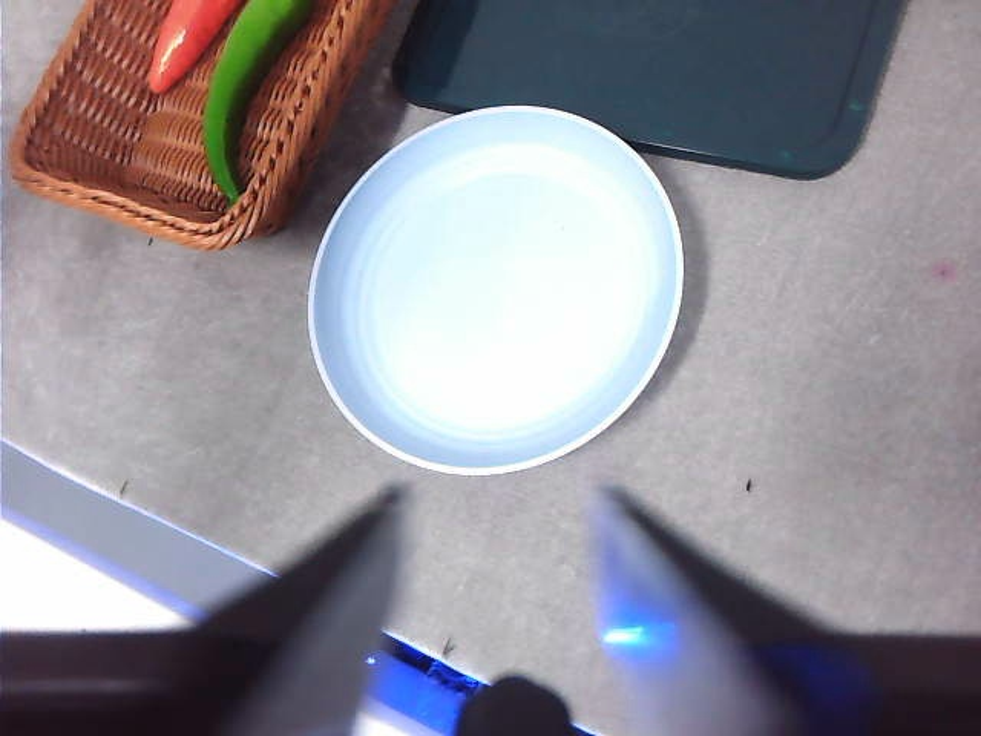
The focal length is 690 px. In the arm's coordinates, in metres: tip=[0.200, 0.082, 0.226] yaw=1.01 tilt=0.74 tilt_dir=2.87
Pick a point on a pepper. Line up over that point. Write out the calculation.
Pepper: at (267, 23)
Where the gripper would land: (615, 576)
Offset right in the picture ≈ -0.188 m
Offset up in the picture ≈ 0.313 m
Picture right, in the arm's axes = (cos(yaw), sin(yaw)) = (cos(1.01), sin(1.01)) = (0.532, 0.847)
Picture up, in the arm's axes = (-sin(yaw), cos(yaw)) = (-0.847, 0.532)
Move = offset right × picture right + offset up × picture up = -0.188 × (0.532, 0.847) + 0.313 × (-0.847, 0.532) = (-0.365, 0.007) m
Target = tip + move = (0.200, 0.082) + (-0.365, 0.007) = (-0.165, 0.089) m
Length of the move = √((-0.365)² + 0.007²) = 0.365 m
Lined up before the move (within 0.02 m)? 0.365 ≥ 0.02, so no
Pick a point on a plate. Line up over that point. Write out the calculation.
Plate: at (495, 282)
Where the gripper would land: (615, 576)
Offset right in the picture ≈ -0.057 m
Offset up in the picture ≈ 0.152 m
Picture right, in the arm's axes = (cos(yaw), sin(yaw)) = (cos(1.01), sin(1.01)) = (0.532, 0.847)
Picture up, in the arm's axes = (-sin(yaw), cos(yaw)) = (-0.847, 0.532)
Move = offset right × picture right + offset up × picture up = -0.057 × (0.532, 0.847) + 0.152 × (-0.847, 0.532) = (-0.159, 0.033) m
Target = tip + move = (0.200, 0.082) + (-0.159, 0.033) = (0.041, 0.115) m
Length of the move = √((-0.159)² + 0.033²) = 0.162 m
Lined up before the move (within 0.02 m)? 0.162 ≥ 0.02, so no
